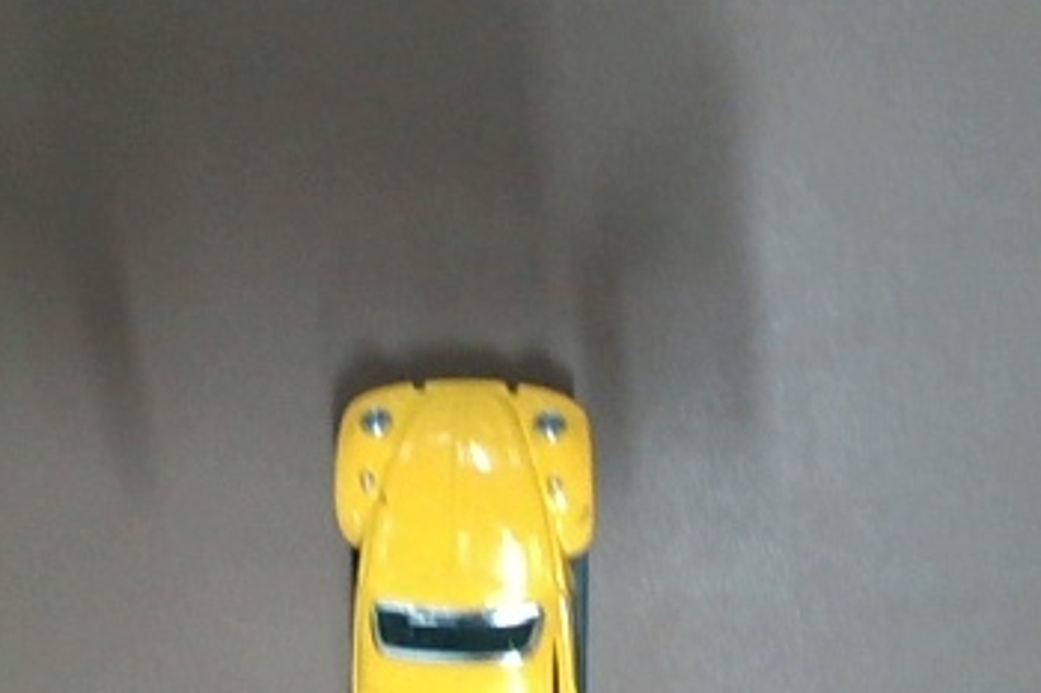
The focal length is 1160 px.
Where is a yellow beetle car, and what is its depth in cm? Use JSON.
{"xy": [465, 474], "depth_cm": 19.1}
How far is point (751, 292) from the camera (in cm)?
21.0
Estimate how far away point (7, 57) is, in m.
0.211
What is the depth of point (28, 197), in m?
0.217
